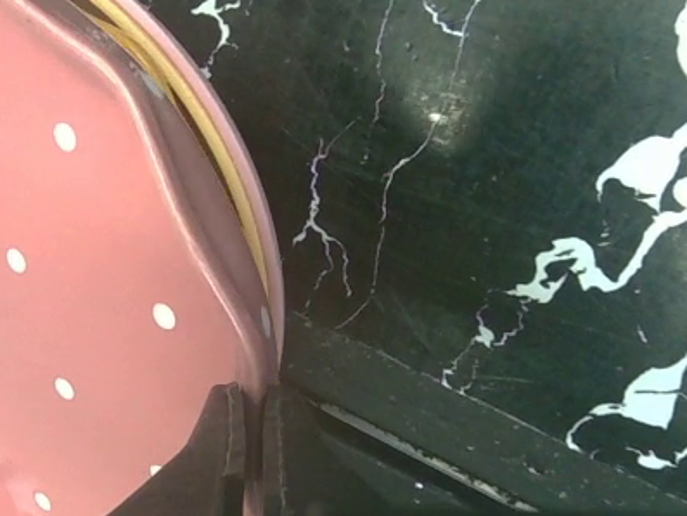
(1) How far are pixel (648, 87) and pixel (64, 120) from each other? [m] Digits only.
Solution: 0.132
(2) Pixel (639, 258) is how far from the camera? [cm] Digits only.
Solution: 19.4
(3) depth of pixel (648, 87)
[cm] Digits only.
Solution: 18.1
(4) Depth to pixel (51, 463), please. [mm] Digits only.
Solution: 209
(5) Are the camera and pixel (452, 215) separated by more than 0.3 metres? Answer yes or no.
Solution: No.
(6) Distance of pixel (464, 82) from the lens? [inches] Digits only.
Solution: 7.6
